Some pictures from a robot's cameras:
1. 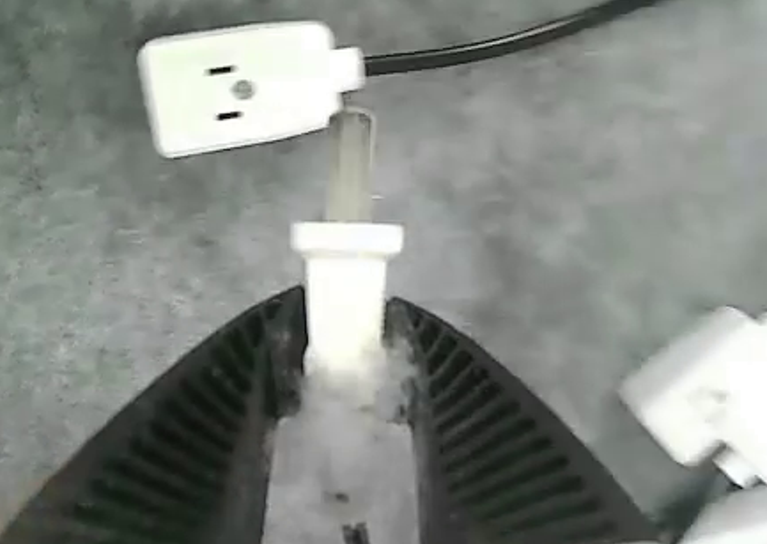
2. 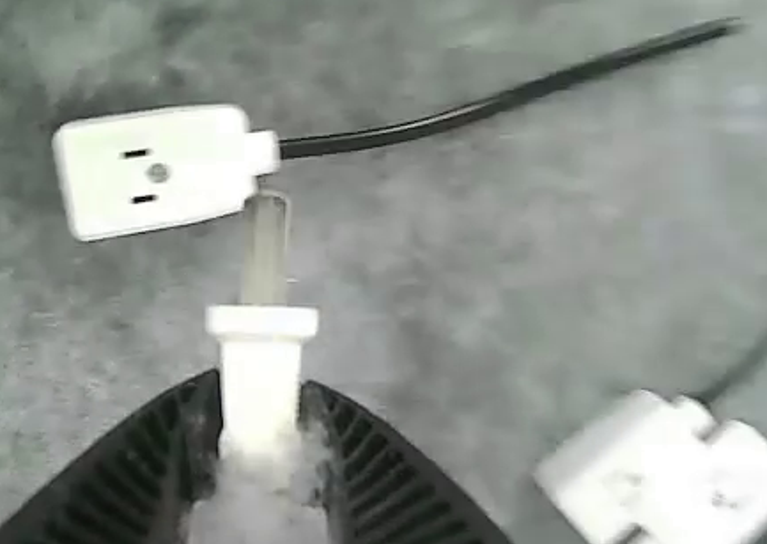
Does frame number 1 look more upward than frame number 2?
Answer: no
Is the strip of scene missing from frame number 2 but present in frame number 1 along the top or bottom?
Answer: bottom
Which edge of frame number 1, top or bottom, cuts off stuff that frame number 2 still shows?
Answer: top
